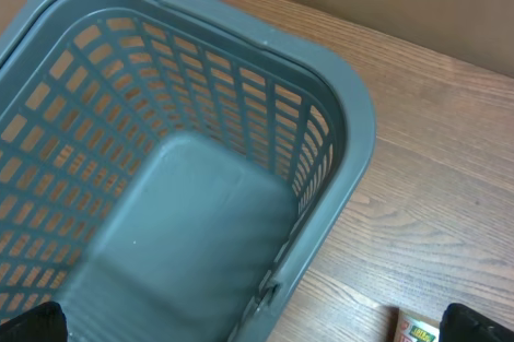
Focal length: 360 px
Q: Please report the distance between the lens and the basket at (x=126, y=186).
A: 50.7 centimetres from the camera.
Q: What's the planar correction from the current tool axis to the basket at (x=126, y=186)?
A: You'd move 17.4 centimetres left and 13.6 centimetres down.
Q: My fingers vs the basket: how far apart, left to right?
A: It's 17.4 centimetres left.
